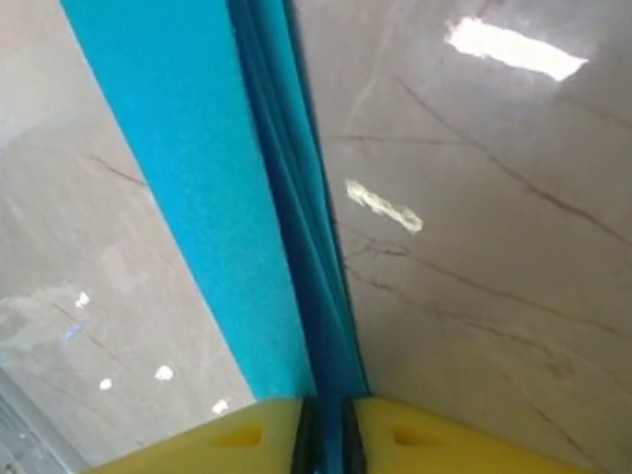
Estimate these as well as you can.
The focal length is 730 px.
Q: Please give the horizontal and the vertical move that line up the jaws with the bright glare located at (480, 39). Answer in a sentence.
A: 0.4 in to the right and 2.2 in up should do it.
